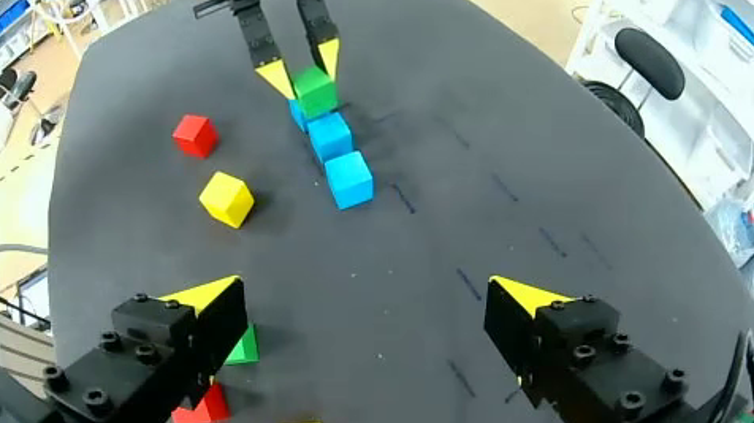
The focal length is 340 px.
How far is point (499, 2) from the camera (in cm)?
206.0
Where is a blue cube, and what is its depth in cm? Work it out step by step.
Location: (352, 182)
Opposite edges: (342, 155), (358, 203)
Size in the image = √((358 − 342)² + (203 − 155)²) = 51 px
Actual size ≈ 4.0 cm
Depth = focal length × actual size ÷ size in the image = 340 × 4.0 ÷ 51 = 26.7 cm
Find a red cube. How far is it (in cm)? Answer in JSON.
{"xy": [197, 137], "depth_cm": 28.6}
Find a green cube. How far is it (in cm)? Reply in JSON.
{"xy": [312, 87], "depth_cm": 26.0}
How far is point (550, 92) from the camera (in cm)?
36.0
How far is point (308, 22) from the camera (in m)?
0.26
